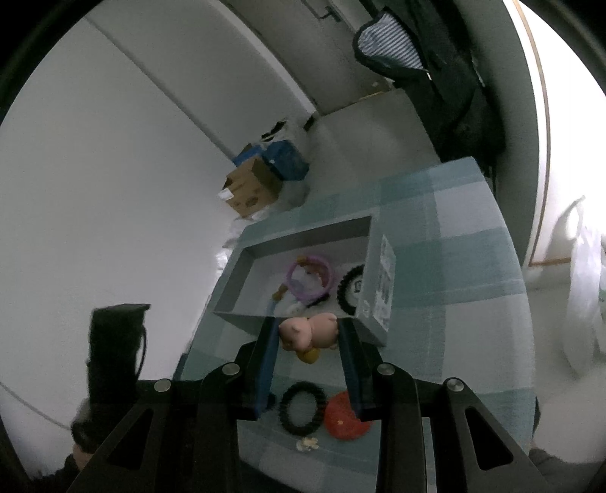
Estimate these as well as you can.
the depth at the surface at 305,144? Approximately 150.4 cm.
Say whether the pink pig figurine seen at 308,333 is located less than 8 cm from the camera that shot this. No.
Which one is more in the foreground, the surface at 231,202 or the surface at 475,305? The surface at 475,305.
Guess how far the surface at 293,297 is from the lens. Approximately 27.7 cm.
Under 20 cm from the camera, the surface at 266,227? No.
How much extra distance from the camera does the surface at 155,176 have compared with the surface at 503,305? Approximately 77.9 cm.
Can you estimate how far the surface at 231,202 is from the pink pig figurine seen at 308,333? Approximately 121.3 cm.
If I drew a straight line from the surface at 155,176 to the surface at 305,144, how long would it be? Approximately 102.6 cm.
